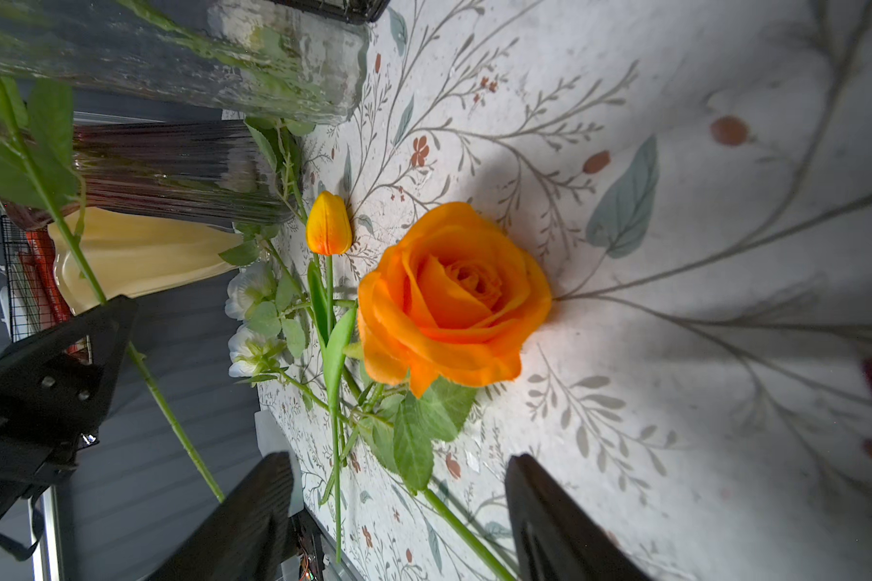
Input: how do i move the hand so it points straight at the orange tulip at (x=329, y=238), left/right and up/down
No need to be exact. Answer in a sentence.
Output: The move is 6 cm left and 1 cm up.
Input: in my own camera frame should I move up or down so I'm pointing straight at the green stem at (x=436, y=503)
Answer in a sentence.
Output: Go down.
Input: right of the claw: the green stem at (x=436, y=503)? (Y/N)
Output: Y
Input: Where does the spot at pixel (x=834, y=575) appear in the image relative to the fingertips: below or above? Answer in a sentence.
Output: The spot at pixel (x=834, y=575) appears below the fingertips in the image.
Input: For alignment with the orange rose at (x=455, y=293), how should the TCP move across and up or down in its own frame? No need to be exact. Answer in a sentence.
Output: The alignment correction needed for the orange rose at (x=455, y=293) in the gripper's frame is 2 cm right and 4 cm up.
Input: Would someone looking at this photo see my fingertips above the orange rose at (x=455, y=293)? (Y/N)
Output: N.
